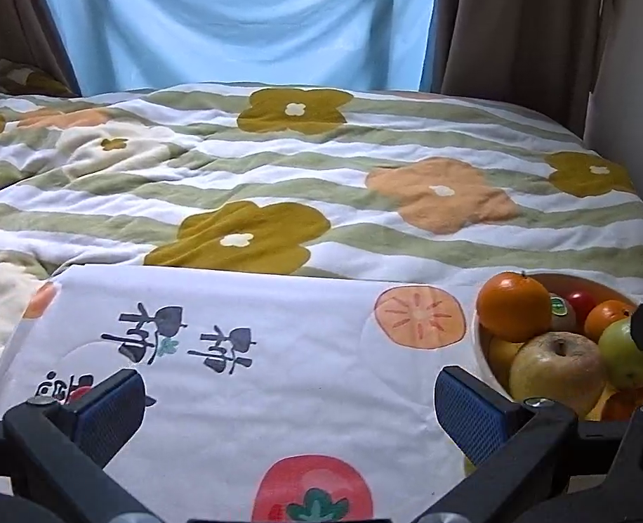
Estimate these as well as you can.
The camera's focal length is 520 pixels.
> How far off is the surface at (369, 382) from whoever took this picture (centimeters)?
39.1 centimetres
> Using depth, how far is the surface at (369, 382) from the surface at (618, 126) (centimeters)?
129.4 centimetres
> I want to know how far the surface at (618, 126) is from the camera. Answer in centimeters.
128.1 centimetres
